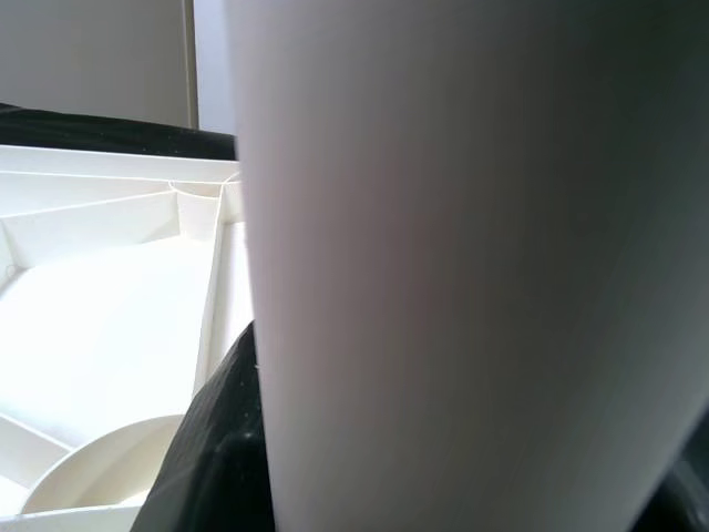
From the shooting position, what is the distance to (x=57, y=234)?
0.307 meters

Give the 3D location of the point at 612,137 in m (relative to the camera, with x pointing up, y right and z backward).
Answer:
(0.013, 0.028, -0.048)

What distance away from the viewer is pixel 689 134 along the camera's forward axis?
0.158 feet

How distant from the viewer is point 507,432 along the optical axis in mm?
62

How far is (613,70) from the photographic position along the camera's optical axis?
46 millimetres

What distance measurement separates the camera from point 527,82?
1.84 inches

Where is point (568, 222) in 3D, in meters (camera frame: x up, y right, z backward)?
(0.004, 0.025, -0.051)

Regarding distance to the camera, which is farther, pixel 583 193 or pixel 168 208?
pixel 168 208

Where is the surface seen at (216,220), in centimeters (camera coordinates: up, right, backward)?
(3.2, -10.6, -34.9)

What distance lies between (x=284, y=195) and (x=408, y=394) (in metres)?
0.032

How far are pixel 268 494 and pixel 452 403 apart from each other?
31 mm

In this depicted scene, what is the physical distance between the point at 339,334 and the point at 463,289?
1.8 centimetres

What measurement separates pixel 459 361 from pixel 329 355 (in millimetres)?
17

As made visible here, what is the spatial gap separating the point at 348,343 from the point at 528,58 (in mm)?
40

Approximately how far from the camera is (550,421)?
0.198 ft

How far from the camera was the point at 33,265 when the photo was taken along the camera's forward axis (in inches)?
11.53

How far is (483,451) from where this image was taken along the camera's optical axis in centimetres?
6.4

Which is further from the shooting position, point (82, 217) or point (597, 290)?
point (82, 217)

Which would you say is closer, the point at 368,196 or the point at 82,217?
the point at 368,196

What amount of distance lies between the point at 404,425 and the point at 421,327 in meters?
0.016

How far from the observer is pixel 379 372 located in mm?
60
